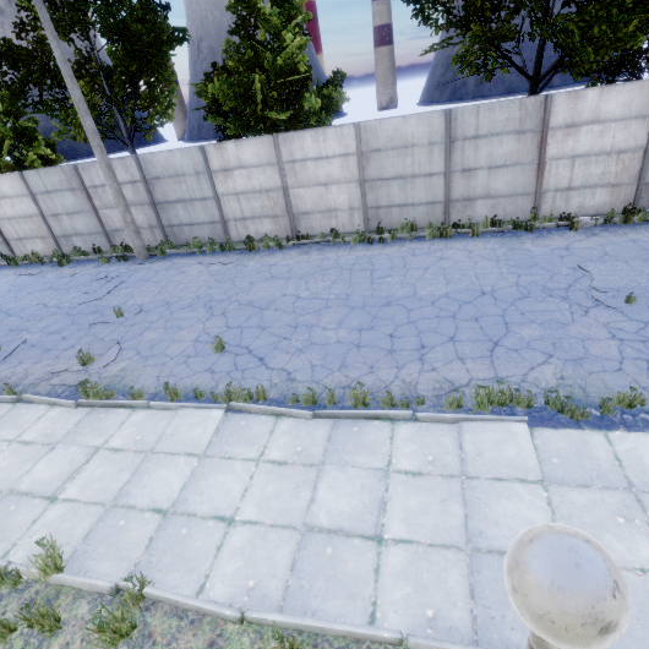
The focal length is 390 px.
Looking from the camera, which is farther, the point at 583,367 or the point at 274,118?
the point at 274,118

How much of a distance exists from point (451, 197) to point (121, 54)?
1456cm

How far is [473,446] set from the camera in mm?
5582

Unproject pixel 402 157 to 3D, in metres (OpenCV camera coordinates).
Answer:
(2.64, -5.64, 13.36)

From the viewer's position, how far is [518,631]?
3680 millimetres

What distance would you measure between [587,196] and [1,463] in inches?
658

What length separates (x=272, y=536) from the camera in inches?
194

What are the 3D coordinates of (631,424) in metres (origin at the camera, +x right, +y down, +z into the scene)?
(4.44, 1.45, 5.55)

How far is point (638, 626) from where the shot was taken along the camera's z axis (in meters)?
3.56

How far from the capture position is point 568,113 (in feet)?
38.7

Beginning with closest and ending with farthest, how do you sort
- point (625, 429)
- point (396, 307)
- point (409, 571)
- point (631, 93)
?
point (409, 571)
point (625, 429)
point (396, 307)
point (631, 93)

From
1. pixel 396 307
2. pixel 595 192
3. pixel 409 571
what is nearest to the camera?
pixel 409 571

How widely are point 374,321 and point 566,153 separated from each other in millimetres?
8866

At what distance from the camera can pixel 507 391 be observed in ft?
21.4

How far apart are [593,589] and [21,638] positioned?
6001mm

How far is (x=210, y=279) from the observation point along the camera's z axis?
13.2 metres

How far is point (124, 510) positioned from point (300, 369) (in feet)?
12.4

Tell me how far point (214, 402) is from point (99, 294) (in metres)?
8.52

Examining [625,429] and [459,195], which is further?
[459,195]

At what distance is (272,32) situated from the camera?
13229 millimetres

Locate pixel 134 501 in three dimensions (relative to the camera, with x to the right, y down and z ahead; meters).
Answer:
(-2.79, 2.61, 5.75)

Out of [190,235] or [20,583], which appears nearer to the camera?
[20,583]

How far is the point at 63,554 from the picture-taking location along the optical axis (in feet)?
17.0
